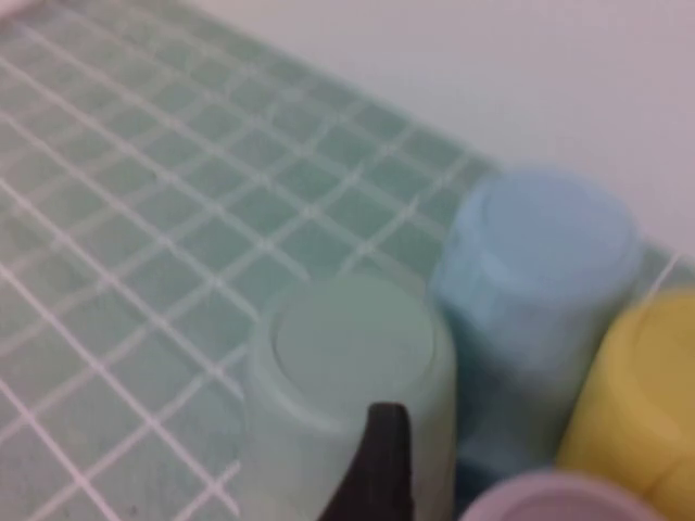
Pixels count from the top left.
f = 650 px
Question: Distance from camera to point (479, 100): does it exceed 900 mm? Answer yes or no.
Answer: No

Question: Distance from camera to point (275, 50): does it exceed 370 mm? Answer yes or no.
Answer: Yes

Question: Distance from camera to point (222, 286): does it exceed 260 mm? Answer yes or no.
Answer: Yes

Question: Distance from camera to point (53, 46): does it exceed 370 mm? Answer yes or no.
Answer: Yes

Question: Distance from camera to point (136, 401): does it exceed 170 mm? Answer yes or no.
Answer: Yes

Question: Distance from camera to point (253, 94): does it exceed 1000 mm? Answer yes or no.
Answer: No

